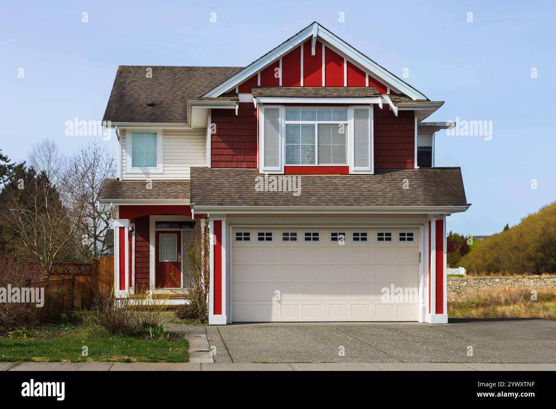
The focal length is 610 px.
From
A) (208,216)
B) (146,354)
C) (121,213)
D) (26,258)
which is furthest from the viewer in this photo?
(26,258)

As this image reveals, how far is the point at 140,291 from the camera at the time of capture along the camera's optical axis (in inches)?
595

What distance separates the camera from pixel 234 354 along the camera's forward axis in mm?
11250

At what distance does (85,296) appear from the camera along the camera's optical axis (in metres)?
20.7

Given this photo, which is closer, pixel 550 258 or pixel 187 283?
pixel 187 283

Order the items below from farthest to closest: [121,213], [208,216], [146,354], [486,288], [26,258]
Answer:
[486,288], [26,258], [121,213], [208,216], [146,354]

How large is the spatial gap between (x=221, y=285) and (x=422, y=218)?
561 cm

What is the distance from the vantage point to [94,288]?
69.6 ft

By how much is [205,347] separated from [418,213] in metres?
6.94

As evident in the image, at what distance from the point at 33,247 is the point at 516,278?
25.5 m

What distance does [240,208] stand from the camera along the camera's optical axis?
15.2m

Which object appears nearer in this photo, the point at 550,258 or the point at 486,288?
the point at 486,288

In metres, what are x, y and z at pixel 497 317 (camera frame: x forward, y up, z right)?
(19.39, -3.61, 7.00)

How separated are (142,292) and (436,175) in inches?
337

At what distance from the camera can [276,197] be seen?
15734mm

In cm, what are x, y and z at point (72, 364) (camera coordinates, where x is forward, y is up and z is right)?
(983, -259, -333)

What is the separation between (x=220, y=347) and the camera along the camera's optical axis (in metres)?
12.1

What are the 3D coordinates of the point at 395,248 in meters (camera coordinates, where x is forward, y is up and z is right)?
(16.28, -1.18, 3.16)

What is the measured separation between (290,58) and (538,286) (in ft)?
77.4

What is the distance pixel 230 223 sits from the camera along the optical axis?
15.8 m

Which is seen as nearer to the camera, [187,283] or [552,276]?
[187,283]

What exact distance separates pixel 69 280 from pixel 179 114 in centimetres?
645
